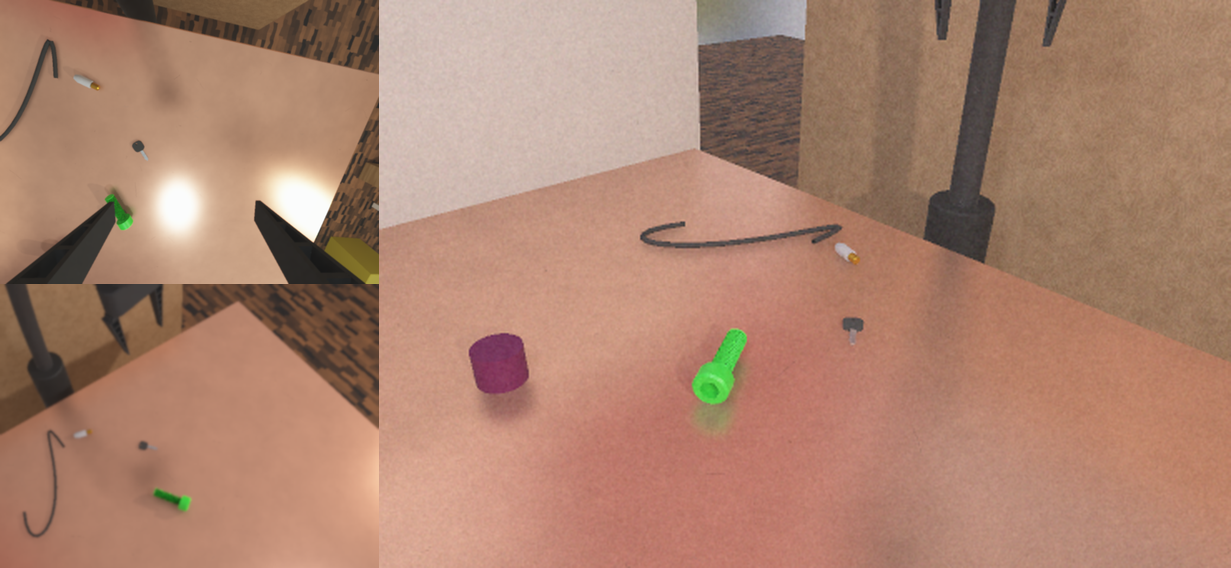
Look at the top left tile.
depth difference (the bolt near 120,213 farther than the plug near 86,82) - 7.3 centimeters
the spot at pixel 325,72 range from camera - 37.2 centimeters
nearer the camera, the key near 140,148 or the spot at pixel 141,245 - the key near 140,148
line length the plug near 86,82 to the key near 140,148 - 14.9 centimeters
